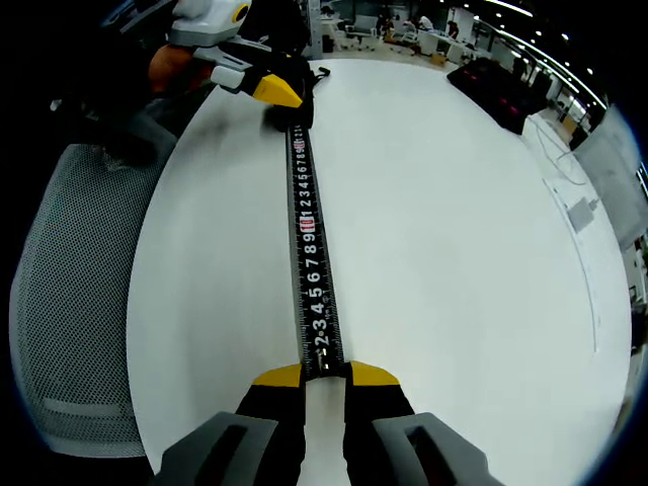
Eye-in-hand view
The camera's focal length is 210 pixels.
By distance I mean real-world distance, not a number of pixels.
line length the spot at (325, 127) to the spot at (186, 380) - 28.4 cm
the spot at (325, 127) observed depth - 21.4 cm
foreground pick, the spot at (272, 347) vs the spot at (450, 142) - the spot at (272, 347)
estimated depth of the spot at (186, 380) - 12.0 cm
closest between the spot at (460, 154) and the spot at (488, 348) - the spot at (488, 348)
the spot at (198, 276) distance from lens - 15.4 cm
